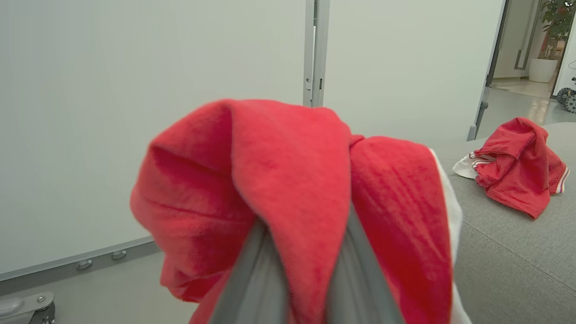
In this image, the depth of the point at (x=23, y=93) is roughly 0.57m.
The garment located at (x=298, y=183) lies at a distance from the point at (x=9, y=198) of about 0.85m.
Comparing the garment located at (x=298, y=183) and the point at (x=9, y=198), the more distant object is the point at (x=9, y=198).
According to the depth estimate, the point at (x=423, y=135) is 1.25m from the camera.
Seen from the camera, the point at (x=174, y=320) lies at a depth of 0.69m.
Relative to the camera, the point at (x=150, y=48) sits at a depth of 0.65m.
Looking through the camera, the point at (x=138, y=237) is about 0.82m away.
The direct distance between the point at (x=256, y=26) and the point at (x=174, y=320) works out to 0.76m.
